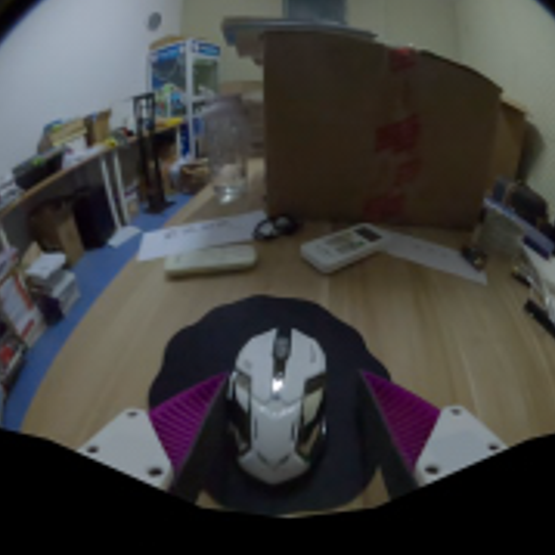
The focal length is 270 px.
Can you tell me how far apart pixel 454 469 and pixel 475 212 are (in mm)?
513

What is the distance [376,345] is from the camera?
23.9 cm

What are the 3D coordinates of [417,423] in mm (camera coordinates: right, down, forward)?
(57, 61, 89)

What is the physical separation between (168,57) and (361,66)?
133.98 inches

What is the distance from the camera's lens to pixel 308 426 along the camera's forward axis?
150mm

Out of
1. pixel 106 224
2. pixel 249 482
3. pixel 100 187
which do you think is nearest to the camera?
pixel 249 482

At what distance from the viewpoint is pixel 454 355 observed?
8.61 inches

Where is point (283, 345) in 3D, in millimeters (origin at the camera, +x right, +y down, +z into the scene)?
(4, 50, 197)

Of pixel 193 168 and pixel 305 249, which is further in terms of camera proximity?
pixel 193 168

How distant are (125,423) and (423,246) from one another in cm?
42.7

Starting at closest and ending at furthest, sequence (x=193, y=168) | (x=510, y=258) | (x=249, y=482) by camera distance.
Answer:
1. (x=249, y=482)
2. (x=510, y=258)
3. (x=193, y=168)

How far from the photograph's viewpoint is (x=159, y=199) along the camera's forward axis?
7.305 feet

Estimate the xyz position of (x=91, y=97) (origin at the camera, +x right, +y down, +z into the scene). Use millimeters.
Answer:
(-1824, -1704, 1639)

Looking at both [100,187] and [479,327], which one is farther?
[100,187]

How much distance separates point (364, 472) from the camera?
0.143 metres

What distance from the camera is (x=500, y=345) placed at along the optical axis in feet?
0.710

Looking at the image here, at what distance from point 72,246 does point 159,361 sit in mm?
1973

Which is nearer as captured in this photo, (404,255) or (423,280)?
(423,280)

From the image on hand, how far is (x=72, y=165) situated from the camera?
1.345 meters

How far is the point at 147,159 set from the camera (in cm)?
212.1

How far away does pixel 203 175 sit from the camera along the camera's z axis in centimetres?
220.8

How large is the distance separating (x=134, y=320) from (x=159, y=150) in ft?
8.865

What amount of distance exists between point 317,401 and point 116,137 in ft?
8.255
